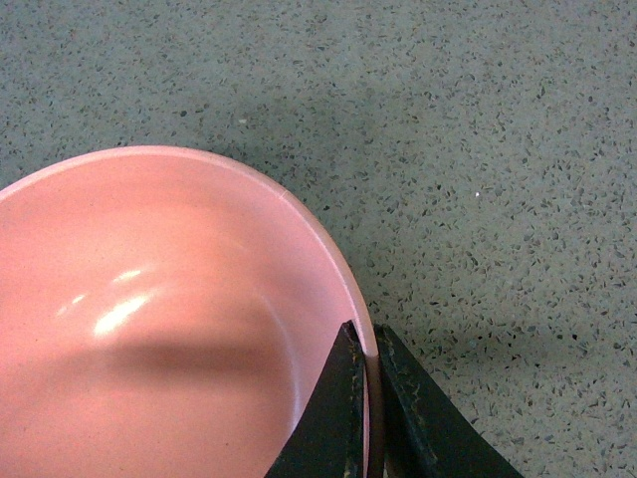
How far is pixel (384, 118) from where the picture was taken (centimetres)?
Approximately 18.1 centimetres
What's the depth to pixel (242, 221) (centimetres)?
Approximately 12.0 centimetres
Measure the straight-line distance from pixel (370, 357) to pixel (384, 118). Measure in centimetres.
Approximately 12.7 centimetres
